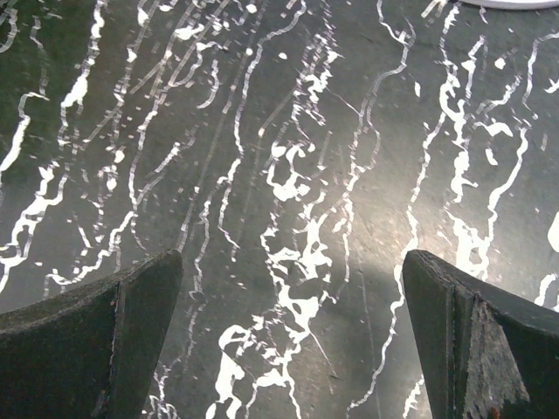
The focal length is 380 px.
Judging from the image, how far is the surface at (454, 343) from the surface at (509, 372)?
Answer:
26 mm
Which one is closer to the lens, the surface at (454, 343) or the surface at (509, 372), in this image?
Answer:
The surface at (509, 372)
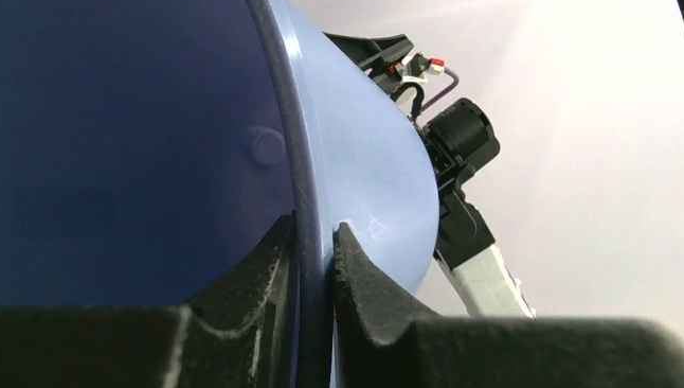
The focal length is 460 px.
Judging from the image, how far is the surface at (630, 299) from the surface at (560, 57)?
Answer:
454 mm
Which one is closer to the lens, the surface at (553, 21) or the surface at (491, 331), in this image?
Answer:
The surface at (491, 331)
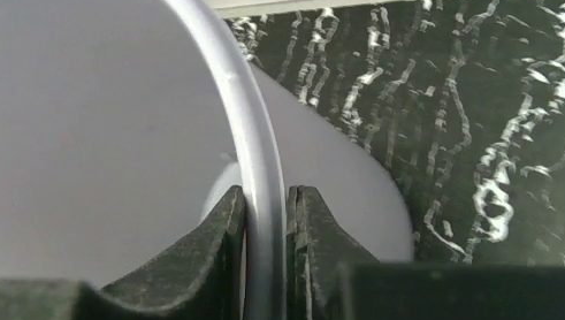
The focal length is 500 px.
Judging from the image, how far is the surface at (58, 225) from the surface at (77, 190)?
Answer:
20 mm
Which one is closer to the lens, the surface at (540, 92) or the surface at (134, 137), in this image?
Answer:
The surface at (134, 137)
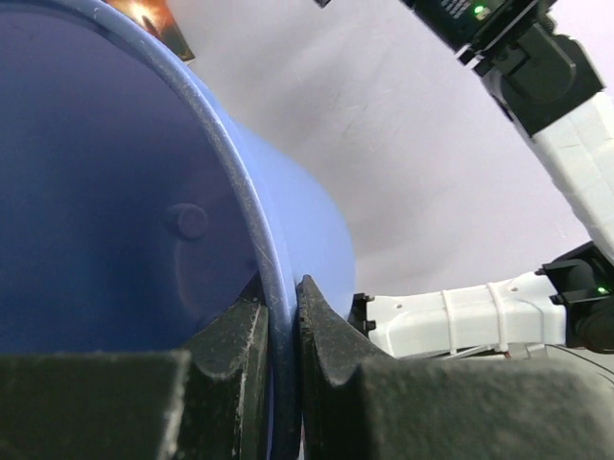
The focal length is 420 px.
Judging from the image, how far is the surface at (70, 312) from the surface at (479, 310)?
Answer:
385 mm
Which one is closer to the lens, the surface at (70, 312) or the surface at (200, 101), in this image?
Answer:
The surface at (200, 101)
